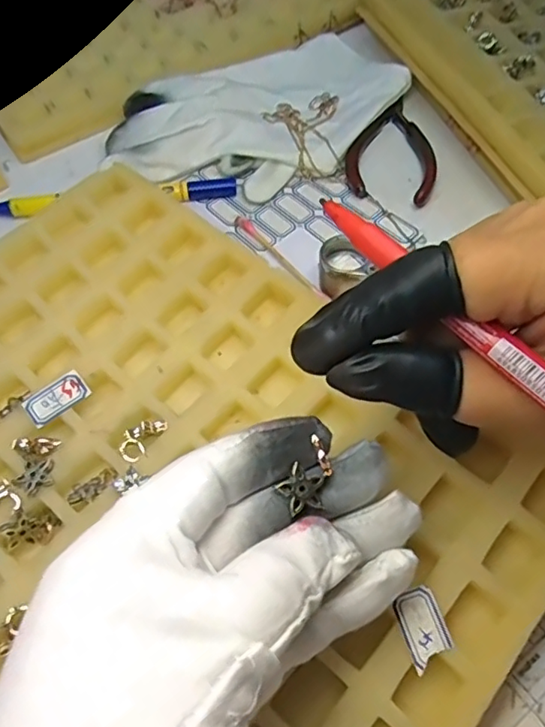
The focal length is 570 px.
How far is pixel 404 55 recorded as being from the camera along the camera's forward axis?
1.082ft

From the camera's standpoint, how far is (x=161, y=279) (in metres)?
0.252

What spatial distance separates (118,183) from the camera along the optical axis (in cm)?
27.6

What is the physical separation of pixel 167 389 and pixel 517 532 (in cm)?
13.8

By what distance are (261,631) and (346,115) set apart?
290mm

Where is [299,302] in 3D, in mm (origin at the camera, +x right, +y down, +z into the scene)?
(11, -26, 237)

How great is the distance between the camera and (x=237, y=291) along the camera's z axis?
244 millimetres

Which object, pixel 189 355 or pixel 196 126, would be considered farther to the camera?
pixel 196 126

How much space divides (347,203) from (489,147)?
0.075 m

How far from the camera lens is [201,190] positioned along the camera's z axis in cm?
29.9

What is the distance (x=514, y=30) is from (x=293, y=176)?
0.512 feet

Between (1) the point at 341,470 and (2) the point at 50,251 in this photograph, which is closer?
(1) the point at 341,470

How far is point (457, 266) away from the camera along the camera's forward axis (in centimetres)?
14.1

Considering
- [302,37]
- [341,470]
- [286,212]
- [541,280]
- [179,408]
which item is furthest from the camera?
[302,37]

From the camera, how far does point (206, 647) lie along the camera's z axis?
0.117m

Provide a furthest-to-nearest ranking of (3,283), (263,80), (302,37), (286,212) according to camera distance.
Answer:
(302,37) → (263,80) → (286,212) → (3,283)

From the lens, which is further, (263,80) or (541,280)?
(263,80)

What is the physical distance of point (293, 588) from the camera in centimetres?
13.9

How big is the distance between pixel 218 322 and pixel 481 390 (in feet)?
0.384

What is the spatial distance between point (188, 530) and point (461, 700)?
10.1 centimetres

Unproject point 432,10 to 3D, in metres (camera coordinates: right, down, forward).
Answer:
(0.094, -0.208, 0.334)

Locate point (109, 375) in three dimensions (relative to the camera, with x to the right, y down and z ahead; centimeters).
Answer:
(-6.6, 0.5, 23.0)

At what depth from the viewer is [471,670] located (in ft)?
0.568
